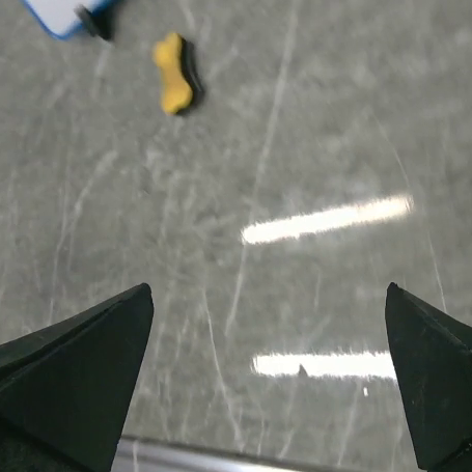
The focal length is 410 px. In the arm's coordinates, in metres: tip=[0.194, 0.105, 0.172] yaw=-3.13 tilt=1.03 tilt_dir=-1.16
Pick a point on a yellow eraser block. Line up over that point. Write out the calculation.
Yellow eraser block: pixel (176, 90)
Where the gripper would land: (403, 281)
Error right in the image ≈ -0.200 m
Error up in the image ≈ 0.172 m
Image right, in the arm's axes = (cos(yaw), sin(yaw)) = (cos(-3.13), sin(-3.13)) = (-1.000, -0.012)
Image up, in the arm's axes = (-sin(yaw), cos(yaw)) = (0.012, -1.000)
Move = error right × image right + error up × image up = -0.200 × (-1.000, -0.012) + 0.172 × (0.012, -1.000) = (0.202, -0.170) m
Goal = tip + move = (0.194, 0.105) + (0.202, -0.170) = (0.396, -0.065) m
Distance to move = √(0.202² + (-0.170)²) = 0.264 m
Lined up already (within 0.02 m)? 0.264 ≥ 0.02, so no
